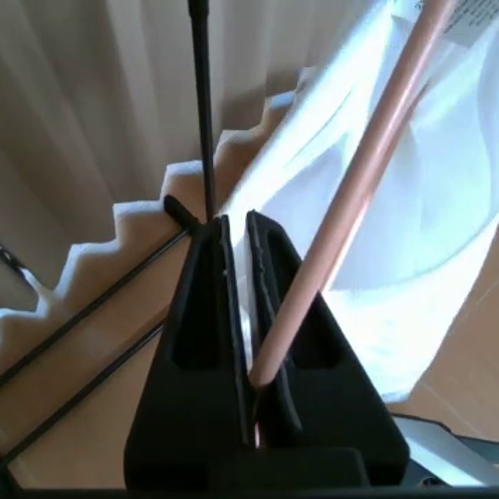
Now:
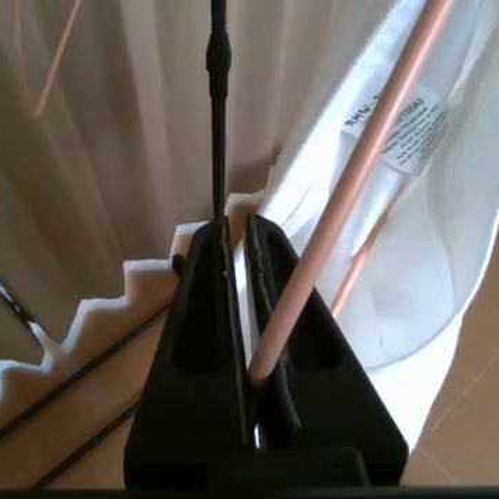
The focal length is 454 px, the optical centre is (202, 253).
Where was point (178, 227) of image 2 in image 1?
[169, 167]
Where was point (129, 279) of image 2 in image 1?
[119, 222]
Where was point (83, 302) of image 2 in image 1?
[74, 247]
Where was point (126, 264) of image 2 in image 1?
[116, 207]
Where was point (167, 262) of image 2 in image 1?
[158, 204]
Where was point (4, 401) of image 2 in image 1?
[2, 348]
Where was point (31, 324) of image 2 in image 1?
[23, 270]
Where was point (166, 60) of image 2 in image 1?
out of view
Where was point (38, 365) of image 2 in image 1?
[33, 311]
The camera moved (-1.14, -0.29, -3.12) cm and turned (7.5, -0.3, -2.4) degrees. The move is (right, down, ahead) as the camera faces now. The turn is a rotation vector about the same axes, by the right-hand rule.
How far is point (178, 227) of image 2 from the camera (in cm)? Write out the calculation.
Same point in image 1: (169, 167)
Lens distortion: small
With the camera's turn undone = (169, 167) rotated by (-7.5, 0.3, 2.4) degrees = (174, 226)
Parallax in x = 174 - 178 = -4 px, too small to triangulate
Depth by eye ≈ 132.7 cm
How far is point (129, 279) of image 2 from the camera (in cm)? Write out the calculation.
Same point in image 1: (119, 222)
Lens distortion: small
With the camera's turn undone = (119, 222) rotated by (-7.5, 0.3, 2.4) degrees = (122, 278)
Parallax in x = 122 - 129 = -7 px, too small to triangulate
Depth by eye ≈ 131.3 cm
